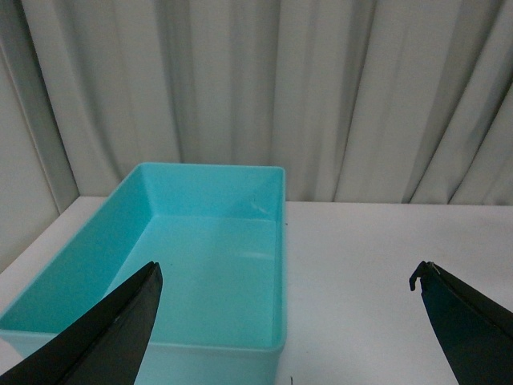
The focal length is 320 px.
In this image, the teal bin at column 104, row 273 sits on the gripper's left.
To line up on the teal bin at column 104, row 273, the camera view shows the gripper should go down.
